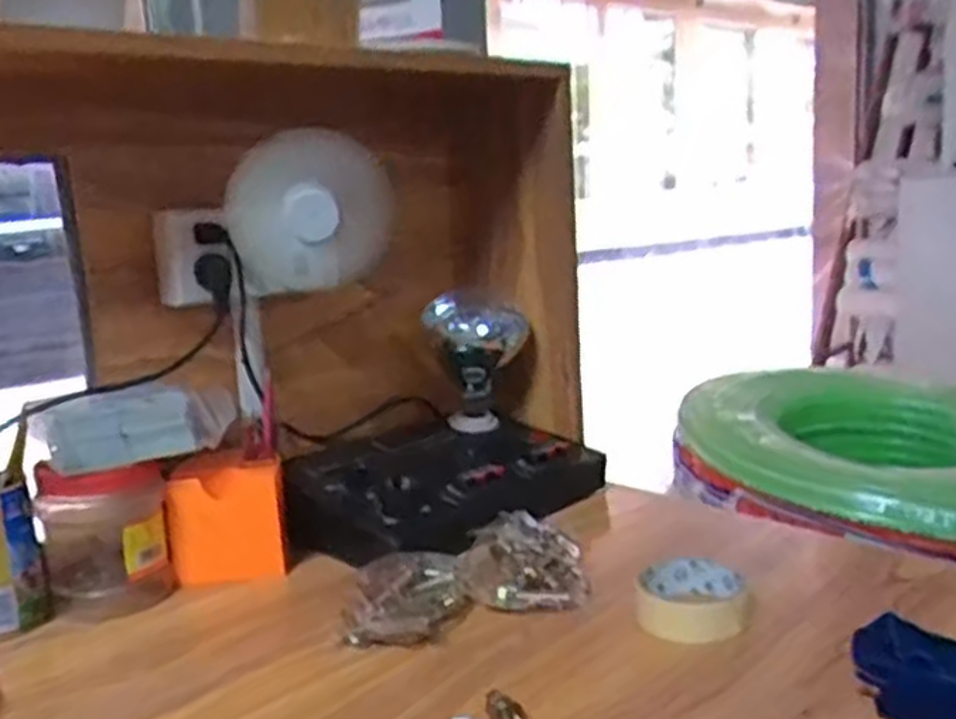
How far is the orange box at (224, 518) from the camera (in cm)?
83.1
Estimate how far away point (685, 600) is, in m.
0.690
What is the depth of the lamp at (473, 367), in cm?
106.6
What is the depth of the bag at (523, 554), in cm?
77.2
